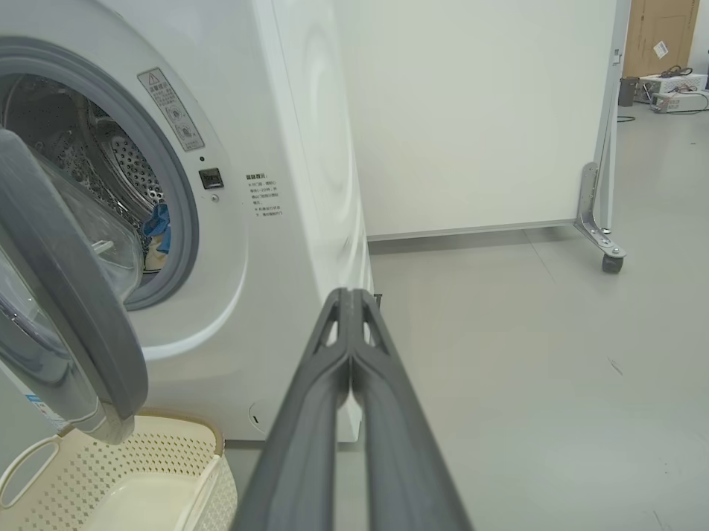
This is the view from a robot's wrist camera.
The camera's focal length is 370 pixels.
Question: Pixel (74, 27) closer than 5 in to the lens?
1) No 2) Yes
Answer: 1

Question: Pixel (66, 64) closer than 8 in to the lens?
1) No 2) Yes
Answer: 1

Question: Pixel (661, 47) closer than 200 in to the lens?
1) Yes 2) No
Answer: 1

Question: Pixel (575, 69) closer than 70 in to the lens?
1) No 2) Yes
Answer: 2

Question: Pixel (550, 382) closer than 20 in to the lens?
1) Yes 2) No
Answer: 2

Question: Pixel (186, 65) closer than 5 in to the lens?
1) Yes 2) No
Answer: 2

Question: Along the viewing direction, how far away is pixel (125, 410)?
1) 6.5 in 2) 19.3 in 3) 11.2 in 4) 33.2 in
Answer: 3

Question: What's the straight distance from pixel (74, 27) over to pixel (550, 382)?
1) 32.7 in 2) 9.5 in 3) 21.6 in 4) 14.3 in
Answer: 1

